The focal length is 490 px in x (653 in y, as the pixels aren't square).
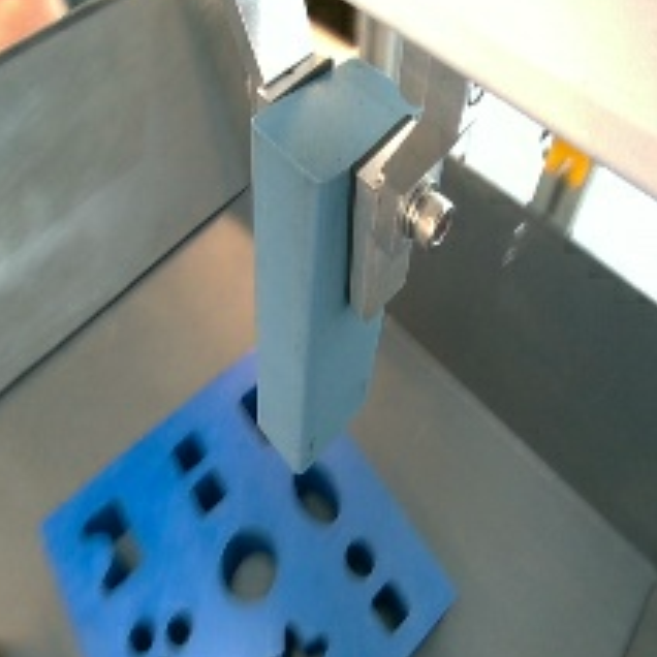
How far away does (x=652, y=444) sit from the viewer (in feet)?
1.203

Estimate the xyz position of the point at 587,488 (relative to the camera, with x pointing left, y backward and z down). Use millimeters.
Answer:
(-225, -425, 105)

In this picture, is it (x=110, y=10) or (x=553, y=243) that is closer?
(x=553, y=243)

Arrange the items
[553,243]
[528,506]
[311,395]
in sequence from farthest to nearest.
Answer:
[528,506], [553,243], [311,395]

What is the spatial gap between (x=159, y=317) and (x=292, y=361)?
15.39 inches

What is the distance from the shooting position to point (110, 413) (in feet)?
1.509

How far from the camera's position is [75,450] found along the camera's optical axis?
1.447ft

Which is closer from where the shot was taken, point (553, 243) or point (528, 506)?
point (553, 243)

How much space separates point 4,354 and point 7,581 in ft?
0.562

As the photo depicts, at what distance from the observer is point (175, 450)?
395 mm

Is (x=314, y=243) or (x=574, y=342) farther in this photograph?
(x=574, y=342)

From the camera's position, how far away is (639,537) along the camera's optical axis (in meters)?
0.406

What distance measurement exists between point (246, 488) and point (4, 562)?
21.8 centimetres

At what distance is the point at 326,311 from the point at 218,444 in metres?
0.274

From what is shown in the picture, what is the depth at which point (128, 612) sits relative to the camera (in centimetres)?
33.2

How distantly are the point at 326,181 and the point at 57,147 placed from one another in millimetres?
486

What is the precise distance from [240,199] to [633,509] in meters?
0.473

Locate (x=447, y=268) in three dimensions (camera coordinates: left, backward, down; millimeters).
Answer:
(-108, -444, -41)

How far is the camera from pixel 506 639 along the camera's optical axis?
0.378 metres

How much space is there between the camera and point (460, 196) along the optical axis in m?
0.406

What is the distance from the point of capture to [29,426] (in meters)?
0.452

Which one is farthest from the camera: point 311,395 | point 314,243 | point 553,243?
point 553,243

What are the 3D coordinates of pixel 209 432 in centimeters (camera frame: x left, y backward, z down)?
(10.0, -40.0, 6.6)
